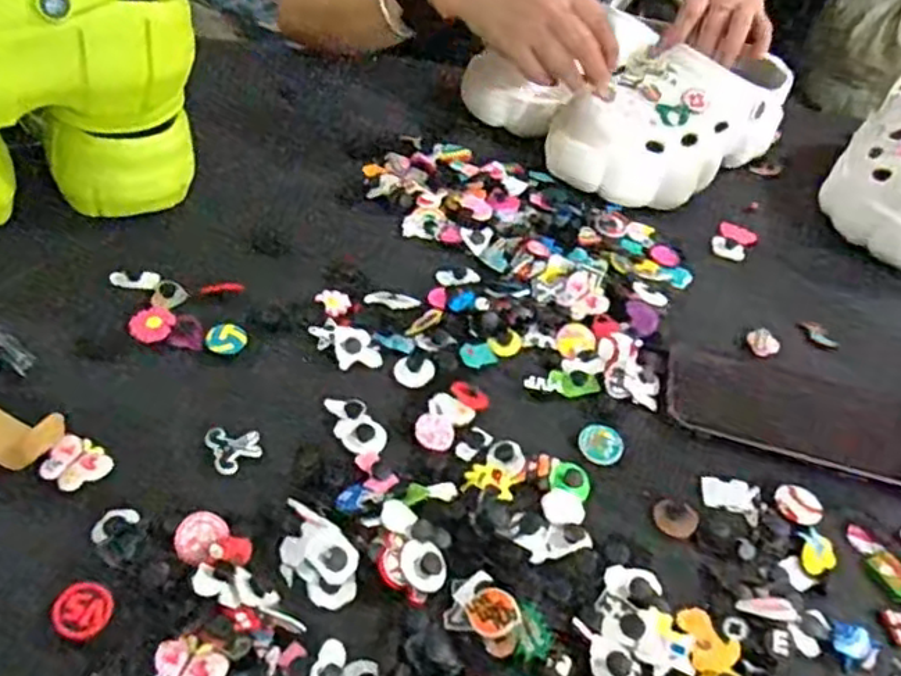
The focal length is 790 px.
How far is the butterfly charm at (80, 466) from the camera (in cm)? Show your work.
Edges: (94, 443), (58, 490)
Physical span ≈ 3.2 cm
Apparent span = √((94 − 58)² + (490 − 443)²) = 59 px
Depth = focal length × physical span / apparent span = 790 × 3.2 / 59 = 42.8 cm
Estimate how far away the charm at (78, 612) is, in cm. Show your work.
Edges: (49, 612), (114, 612)
Physical span ≈ 3.0 cm
Apparent span = 114 − 49 = 65 px
Depth = focal length × physical span / apparent span = 790 × 3.0 / 65 = 36.5 cm
